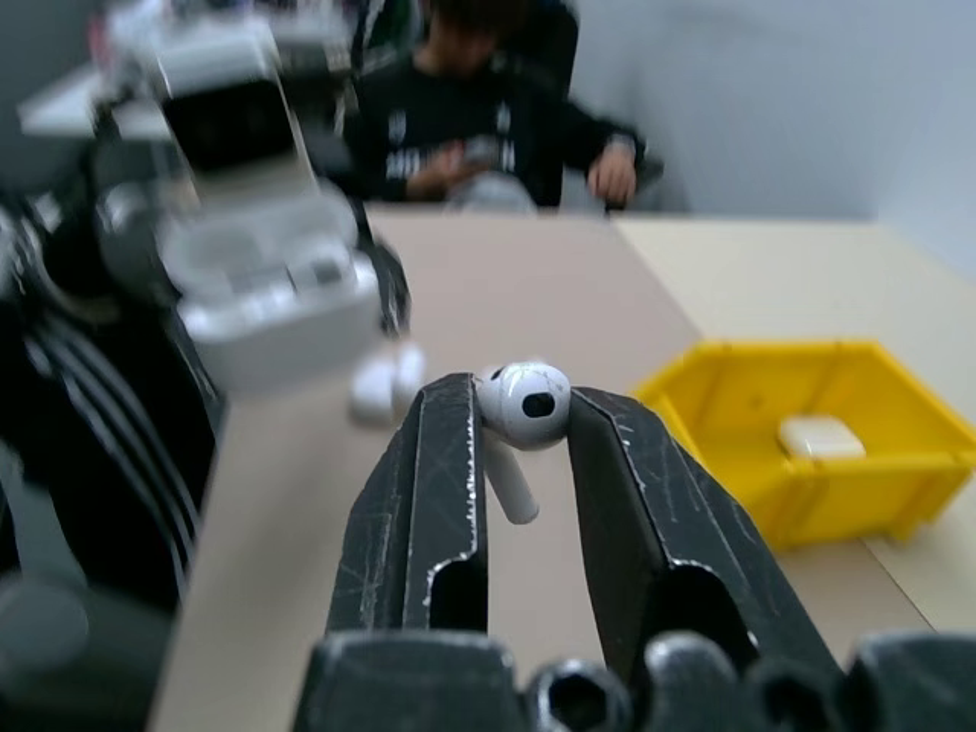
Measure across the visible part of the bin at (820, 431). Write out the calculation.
True size ≈ 14.0 cm
Edge pixels: (741, 343), (911, 532)
Apparent size = √((911 - 741)² + (532 - 343)²) = 254 px
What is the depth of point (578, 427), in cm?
8.9
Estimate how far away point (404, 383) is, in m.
0.39
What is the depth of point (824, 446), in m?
0.38
